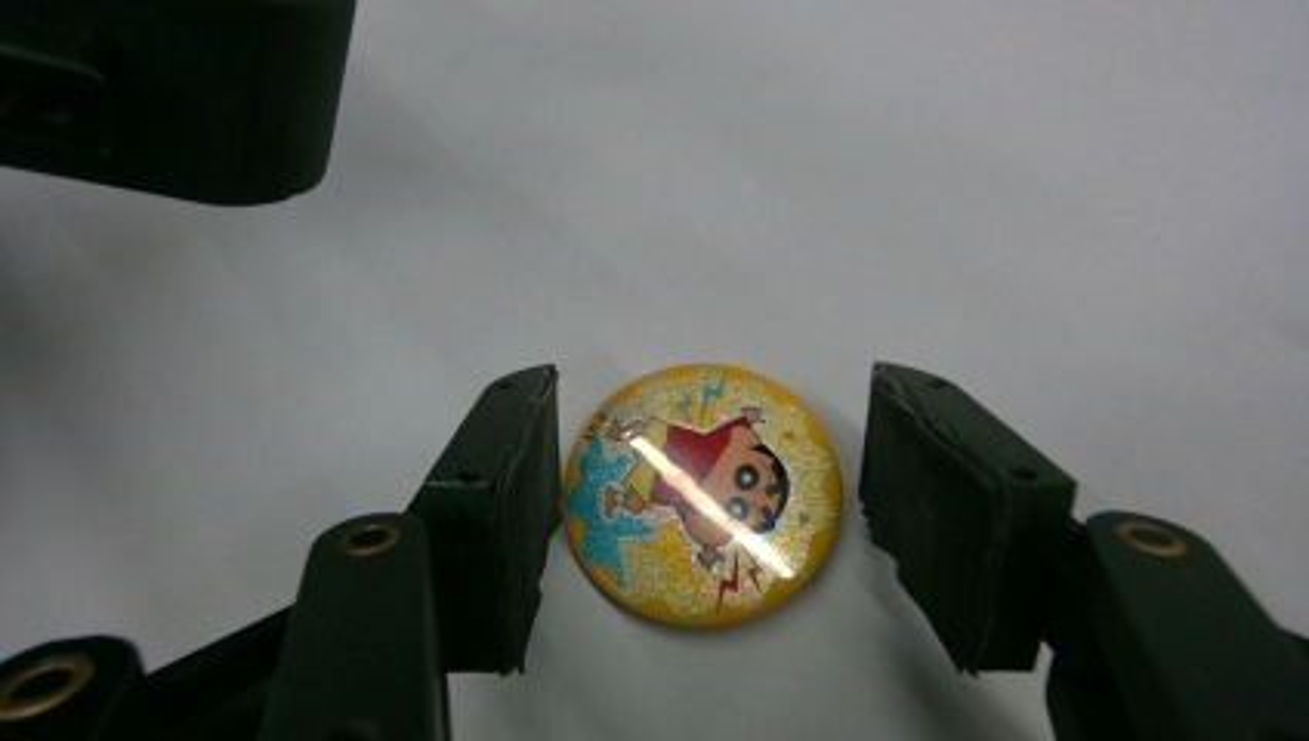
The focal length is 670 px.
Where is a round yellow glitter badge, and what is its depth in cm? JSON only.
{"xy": [702, 477], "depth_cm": 10.5}
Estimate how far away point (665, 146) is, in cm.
15.4
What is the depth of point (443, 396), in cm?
12.5
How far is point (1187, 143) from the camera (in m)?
0.14
